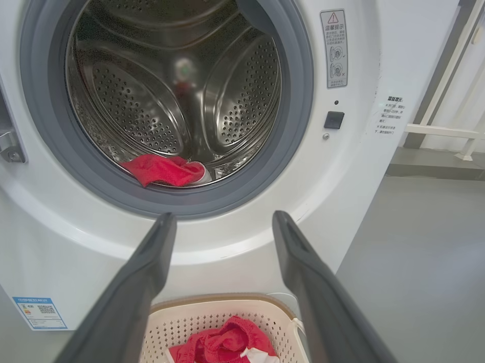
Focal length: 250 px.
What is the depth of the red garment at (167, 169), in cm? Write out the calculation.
Real size ~ 12.9 cm
Opposite edges: (128, 170), (204, 169)
Size in pixels = sqrt((204 - 128)**2 + (170 - 169)**2) = 76 px
Depth = focal length * real size / size in pixels = 250 * 12.9 / 76 = 42.4 cm
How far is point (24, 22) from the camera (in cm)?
23.3
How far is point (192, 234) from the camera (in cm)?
40.2
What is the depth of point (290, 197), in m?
0.379
